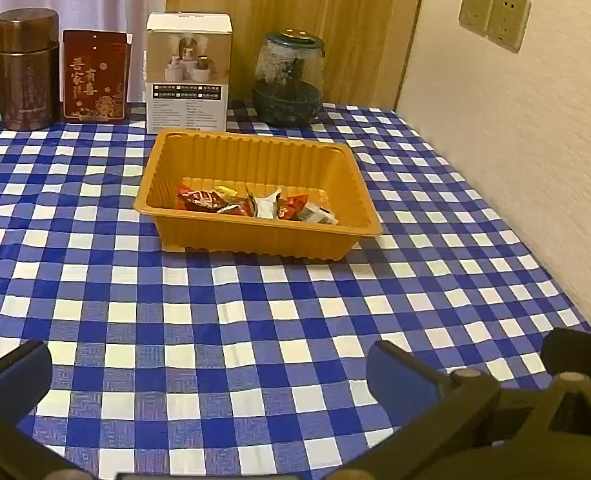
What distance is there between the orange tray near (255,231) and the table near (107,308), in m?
roughly 0.180m
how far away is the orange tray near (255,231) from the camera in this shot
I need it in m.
roughly 0.526m
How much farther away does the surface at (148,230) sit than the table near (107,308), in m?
roughly 0.113m
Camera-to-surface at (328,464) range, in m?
roughly 0.359m
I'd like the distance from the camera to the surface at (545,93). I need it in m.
roughly 0.622m
